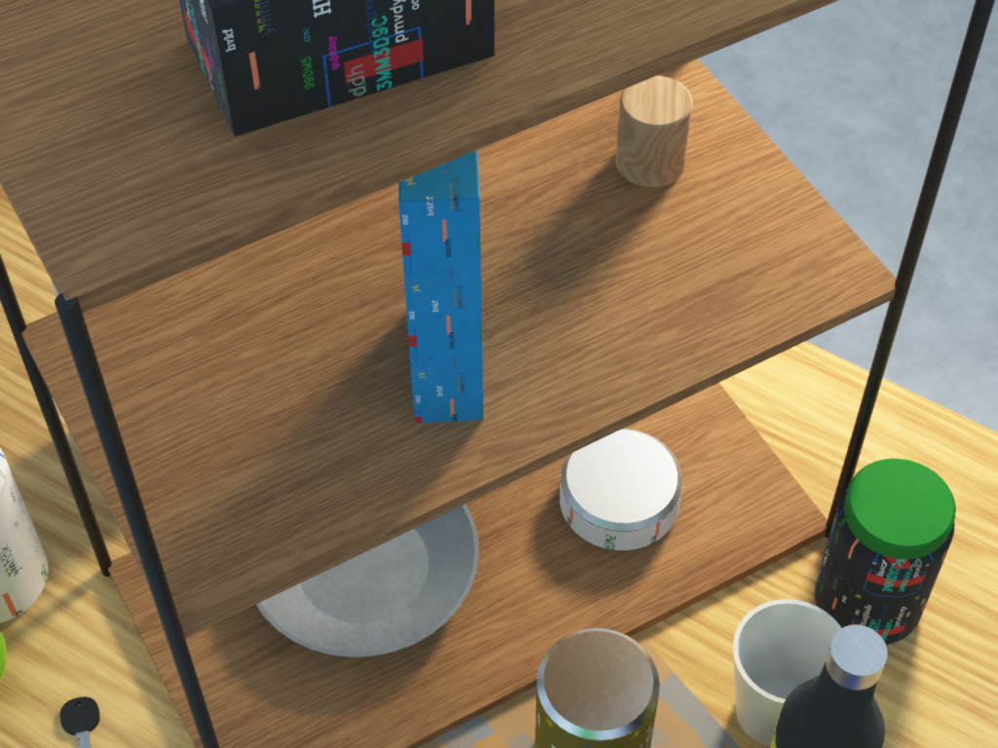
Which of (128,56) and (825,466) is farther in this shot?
(825,466)

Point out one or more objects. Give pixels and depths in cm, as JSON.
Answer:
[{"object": "jar", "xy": [886, 547], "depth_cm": 108.9}, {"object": "cup", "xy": [777, 659], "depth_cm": 115.7}]

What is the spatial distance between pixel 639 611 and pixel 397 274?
32.0cm

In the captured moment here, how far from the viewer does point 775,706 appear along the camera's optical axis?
1.080 metres

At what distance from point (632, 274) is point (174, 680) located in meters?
0.418

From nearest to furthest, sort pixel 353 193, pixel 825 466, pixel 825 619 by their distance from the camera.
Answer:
pixel 353 193 < pixel 825 619 < pixel 825 466

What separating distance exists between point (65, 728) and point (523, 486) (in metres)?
0.353

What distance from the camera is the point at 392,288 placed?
39.99 inches

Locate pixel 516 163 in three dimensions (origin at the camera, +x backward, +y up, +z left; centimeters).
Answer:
(-107.4, 12.9, -1.0)

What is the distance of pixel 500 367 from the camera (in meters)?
0.982

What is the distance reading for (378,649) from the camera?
1153 mm

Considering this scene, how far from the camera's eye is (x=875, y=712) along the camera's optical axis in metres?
0.981

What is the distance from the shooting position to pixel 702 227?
3.421 feet

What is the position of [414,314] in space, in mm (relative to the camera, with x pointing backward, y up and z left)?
(-881, 30, 42)

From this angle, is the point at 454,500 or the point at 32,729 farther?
the point at 32,729

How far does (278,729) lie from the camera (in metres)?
1.144

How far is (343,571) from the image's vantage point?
1.209 meters

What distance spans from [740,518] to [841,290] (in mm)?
271
